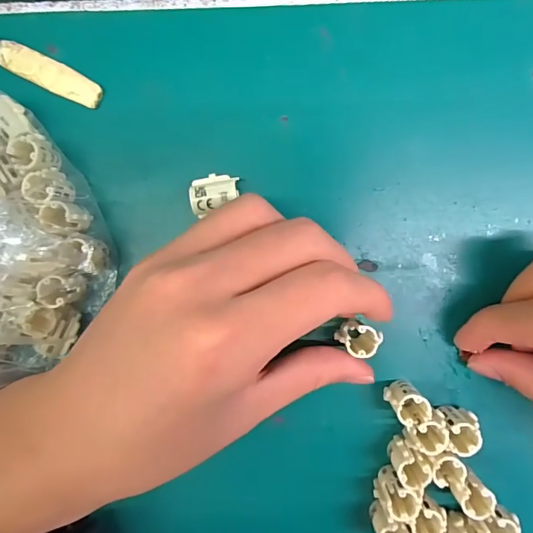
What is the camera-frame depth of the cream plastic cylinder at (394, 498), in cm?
19.5
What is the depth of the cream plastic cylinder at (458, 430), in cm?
19.3
